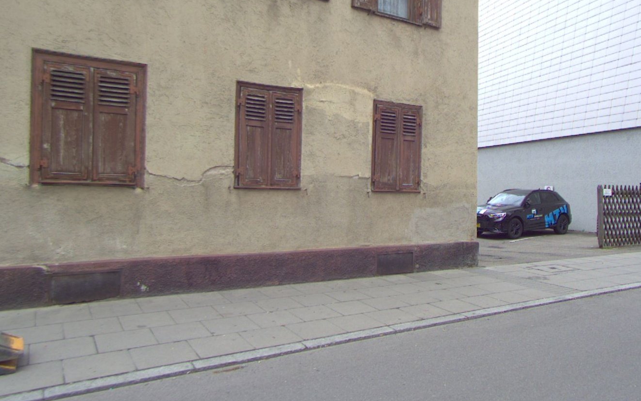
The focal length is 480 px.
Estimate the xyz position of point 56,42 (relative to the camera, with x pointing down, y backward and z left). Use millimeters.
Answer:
(-1733, -5536, 2993)

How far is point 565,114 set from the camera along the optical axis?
18321 mm

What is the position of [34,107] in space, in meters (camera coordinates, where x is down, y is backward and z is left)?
(-1.01, -5.49, 3.20)

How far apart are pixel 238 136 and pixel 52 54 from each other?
2.29 meters

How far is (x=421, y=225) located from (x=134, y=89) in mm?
4869

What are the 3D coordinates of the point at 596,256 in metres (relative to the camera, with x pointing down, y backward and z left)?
(1.12, -9.75, -5.76)

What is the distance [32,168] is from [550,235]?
46.9 ft

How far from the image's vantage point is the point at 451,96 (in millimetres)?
8325

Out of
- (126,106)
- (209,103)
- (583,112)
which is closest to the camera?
(126,106)

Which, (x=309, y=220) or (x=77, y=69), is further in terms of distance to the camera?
(x=309, y=220)

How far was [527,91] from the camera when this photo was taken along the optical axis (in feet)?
67.1

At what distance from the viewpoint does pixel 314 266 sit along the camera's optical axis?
23.5 feet

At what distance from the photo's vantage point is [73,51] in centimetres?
560

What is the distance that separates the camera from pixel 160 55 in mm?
6046

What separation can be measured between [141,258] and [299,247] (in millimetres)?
2149

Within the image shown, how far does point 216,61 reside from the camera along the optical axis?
6.38 m

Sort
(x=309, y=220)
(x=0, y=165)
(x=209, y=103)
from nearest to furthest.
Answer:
(x=0, y=165) < (x=209, y=103) < (x=309, y=220)

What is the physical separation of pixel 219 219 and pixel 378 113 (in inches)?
116

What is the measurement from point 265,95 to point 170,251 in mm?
2364

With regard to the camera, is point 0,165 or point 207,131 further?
point 207,131

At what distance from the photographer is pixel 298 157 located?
23.0 ft

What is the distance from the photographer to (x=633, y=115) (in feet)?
50.6
